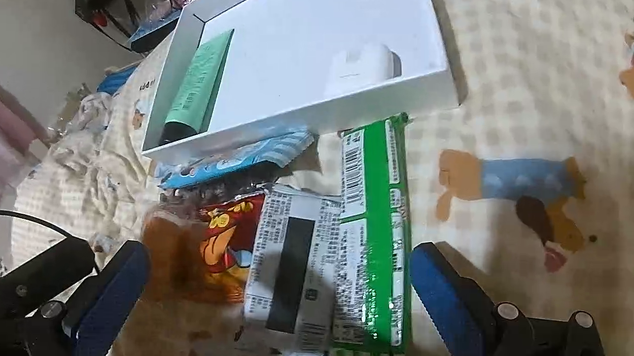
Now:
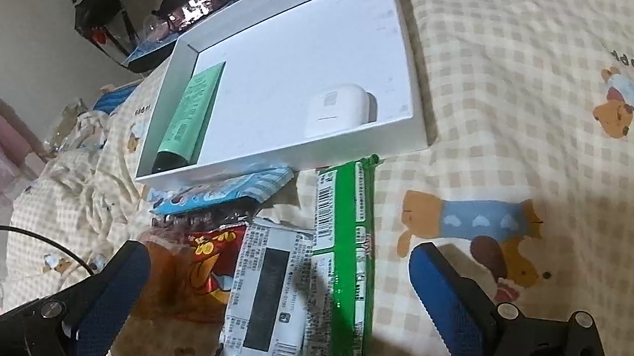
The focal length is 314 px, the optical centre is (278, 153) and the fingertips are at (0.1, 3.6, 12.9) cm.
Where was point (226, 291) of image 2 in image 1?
[245, 267]
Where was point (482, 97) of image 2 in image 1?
[514, 53]
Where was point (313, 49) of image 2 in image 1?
[328, 10]
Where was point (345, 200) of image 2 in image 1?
[376, 160]
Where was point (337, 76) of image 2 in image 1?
[356, 36]
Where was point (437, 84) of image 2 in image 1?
[465, 41]
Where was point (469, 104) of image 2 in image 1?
[501, 59]
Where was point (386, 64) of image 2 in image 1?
[409, 21]
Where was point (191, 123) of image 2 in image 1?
[200, 91]
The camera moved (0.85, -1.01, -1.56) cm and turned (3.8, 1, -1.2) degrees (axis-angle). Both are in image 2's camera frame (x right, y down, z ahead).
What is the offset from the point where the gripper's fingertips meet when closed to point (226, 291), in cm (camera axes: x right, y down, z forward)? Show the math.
In image 1: (245, 267)
Lens distortion: too large to triangulate
Depth ≈ 16.8 cm
Right of the camera ≈ -3.0 cm
Down from the camera ≈ 8.0 cm
Offset = (right, down, depth) - fingertips = (-3.0, 8.0, 16.8) - (0.1, 3.6, 12.9) = (-3.1, 4.4, 3.9) cm
Between the fingers? no
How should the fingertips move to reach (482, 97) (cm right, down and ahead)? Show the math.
In image 1: (514, 53)
Lens distortion: too large to triangulate
Depth ≈ 14.1 cm
Right of the camera ≈ 11.0 cm
Down from the camera ≈ -3.0 cm
Offset = (right, down, depth) - fingertips = (11.0, -3.0, 14.1) - (0.1, 3.6, 12.9) = (10.9, -6.6, 1.2) cm
Between the fingers? no
